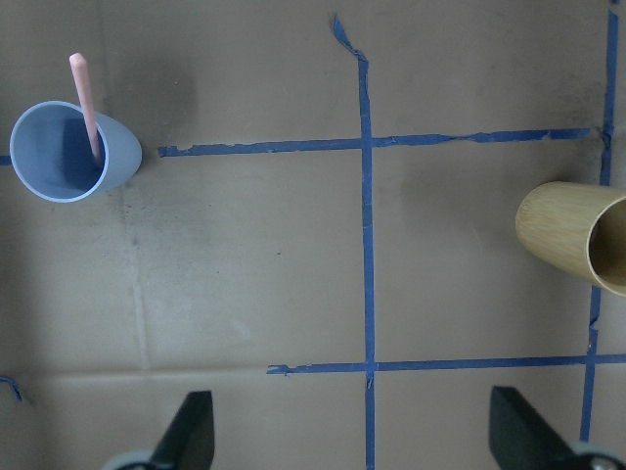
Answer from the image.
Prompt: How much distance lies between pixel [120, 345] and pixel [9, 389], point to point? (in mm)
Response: Roughly 144 mm.

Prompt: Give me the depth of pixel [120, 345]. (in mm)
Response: The depth is 497 mm.

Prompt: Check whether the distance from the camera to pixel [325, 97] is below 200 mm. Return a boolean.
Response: false

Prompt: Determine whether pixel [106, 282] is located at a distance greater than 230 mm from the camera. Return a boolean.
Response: true

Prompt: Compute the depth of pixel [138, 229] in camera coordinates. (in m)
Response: Somewhere near 0.473 m.

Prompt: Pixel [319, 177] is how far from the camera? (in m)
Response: About 0.460 m from the camera.

